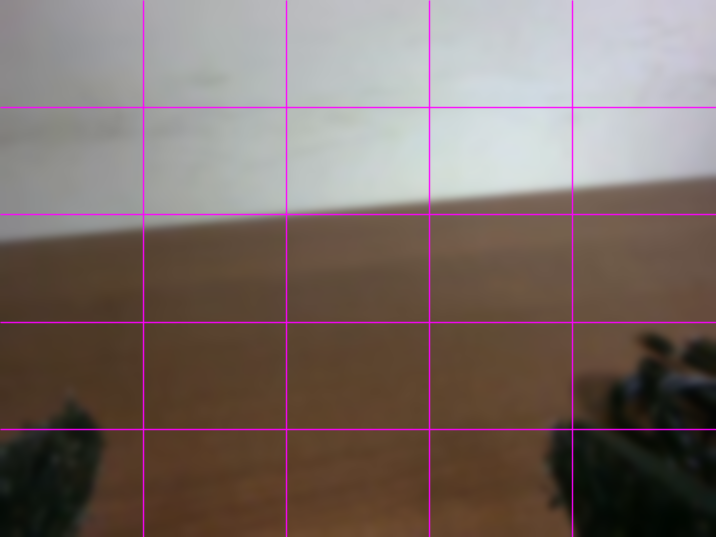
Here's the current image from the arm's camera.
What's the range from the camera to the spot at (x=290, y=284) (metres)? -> 0.474
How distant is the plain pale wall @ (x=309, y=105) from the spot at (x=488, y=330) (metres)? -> 0.338
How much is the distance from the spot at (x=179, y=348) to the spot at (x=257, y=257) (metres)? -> 0.158
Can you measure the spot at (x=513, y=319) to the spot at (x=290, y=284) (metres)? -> 0.209
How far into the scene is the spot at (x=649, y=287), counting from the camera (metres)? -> 0.458
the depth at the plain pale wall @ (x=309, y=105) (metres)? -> 0.570
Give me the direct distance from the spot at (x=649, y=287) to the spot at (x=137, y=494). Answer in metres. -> 0.453
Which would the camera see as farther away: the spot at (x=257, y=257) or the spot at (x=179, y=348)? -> spot at (x=257, y=257)
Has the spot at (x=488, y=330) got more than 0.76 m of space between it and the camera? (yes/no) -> No
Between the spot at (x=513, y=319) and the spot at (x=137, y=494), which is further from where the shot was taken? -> spot at (x=513, y=319)
